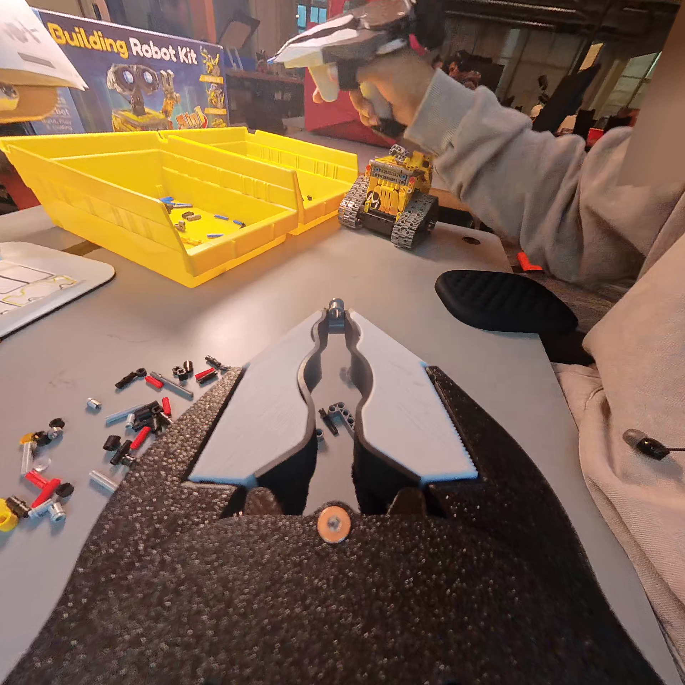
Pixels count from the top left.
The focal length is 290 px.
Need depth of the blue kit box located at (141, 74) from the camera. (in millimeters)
About 462 millimeters

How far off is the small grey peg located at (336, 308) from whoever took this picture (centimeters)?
About 14.0 centimeters

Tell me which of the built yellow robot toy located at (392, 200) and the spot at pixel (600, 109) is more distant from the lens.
The spot at pixel (600, 109)

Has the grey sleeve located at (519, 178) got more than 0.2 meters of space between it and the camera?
Yes

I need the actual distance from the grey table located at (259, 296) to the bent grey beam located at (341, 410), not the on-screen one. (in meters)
About 0.188 meters

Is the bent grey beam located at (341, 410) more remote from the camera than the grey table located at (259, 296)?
No

